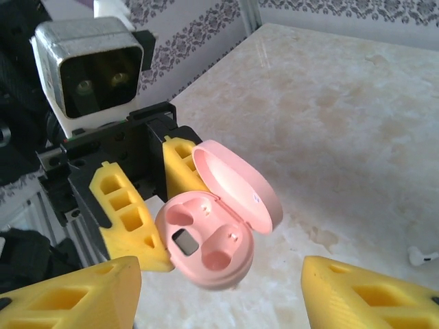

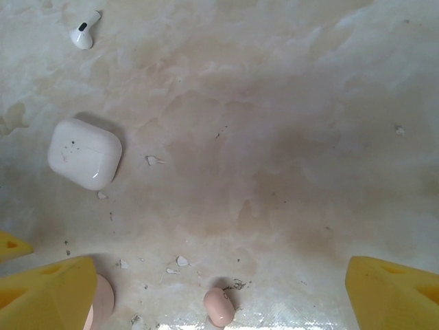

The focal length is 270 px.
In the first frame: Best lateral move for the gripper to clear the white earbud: left.
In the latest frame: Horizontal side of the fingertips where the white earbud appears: left
